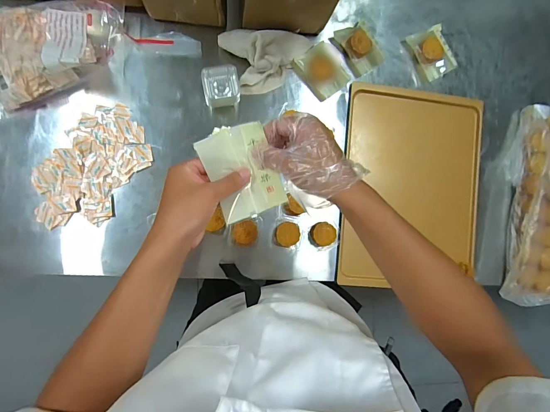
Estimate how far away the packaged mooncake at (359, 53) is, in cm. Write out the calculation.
Edges: (339, 29), (369, 72)
Physical size ≈ 11.0 cm
Size in the image = √((369 − 339)² + (72 − 29)²) = 52 px
Focal length ≈ 330 px
Depth = focal length × physical size ÷ size in the image = 330 × 11.0 ÷ 52 = 69.8 cm
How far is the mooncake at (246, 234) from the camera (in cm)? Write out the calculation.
Edges: (244, 220), (244, 246)
Physical size ≈ 5.1 cm
Size in the image = 246 − 220 = 26 px
Depth = focal length × physical size ÷ size in the image = 330 × 5.1 ÷ 26 = 64.7 cm
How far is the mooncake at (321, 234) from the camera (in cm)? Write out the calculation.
Edges: (309, 234), (337, 234)
Physical size ≈ 5.6 cm
Size in the image = 337 − 309 = 28 px
Depth = focal length × physical size ÷ size in the image = 330 × 5.6 ÷ 28 = 66.0 cm
